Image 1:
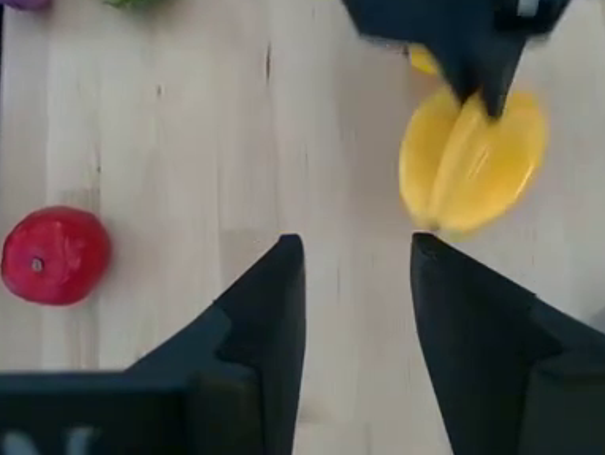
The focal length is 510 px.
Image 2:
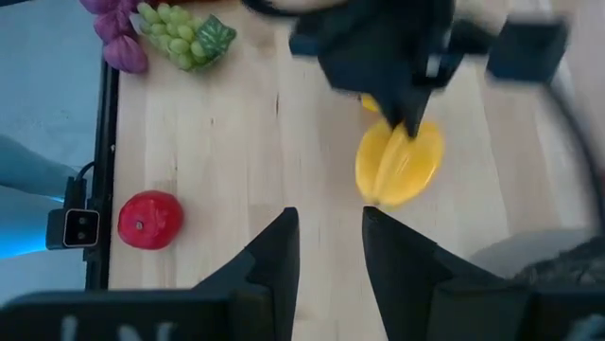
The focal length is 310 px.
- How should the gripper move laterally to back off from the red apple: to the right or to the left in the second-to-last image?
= right
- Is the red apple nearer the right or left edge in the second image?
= left
